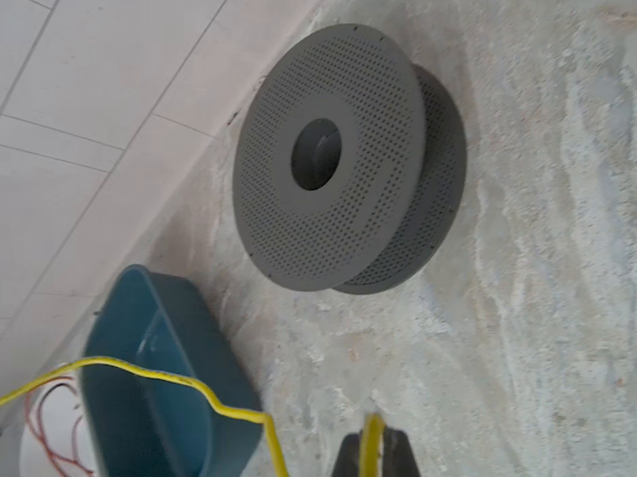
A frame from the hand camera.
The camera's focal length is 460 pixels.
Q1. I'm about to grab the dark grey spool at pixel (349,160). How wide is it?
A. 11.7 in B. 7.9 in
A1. B.

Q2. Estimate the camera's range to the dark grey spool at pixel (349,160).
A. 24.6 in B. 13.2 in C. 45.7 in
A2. B.

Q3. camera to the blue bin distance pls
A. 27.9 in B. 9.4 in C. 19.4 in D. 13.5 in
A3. C.

